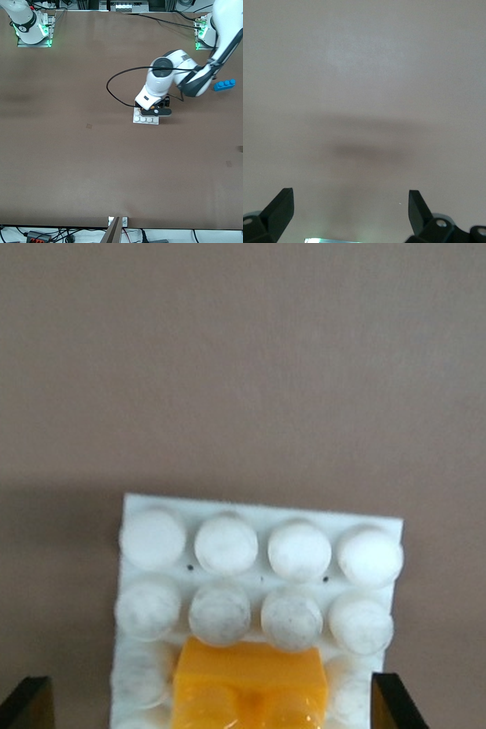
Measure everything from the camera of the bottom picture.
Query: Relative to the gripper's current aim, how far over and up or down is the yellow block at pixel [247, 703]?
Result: About 0.4 in to the right and 0.8 in down.
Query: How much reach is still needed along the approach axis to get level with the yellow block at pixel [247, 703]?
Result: Approx. 1.1 in.
